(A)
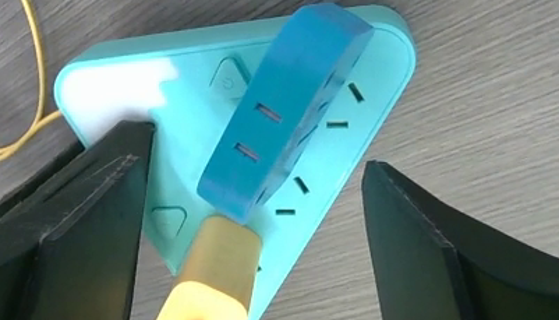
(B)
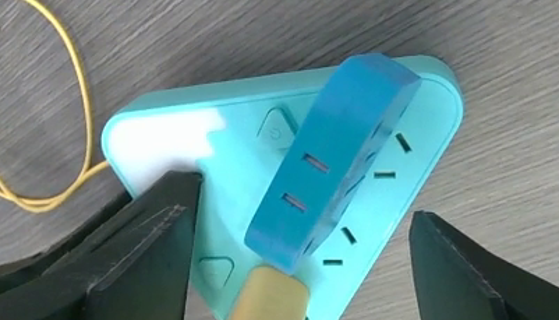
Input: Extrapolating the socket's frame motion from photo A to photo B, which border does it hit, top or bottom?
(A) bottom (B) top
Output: A
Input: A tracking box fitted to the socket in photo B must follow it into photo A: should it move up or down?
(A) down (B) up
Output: B
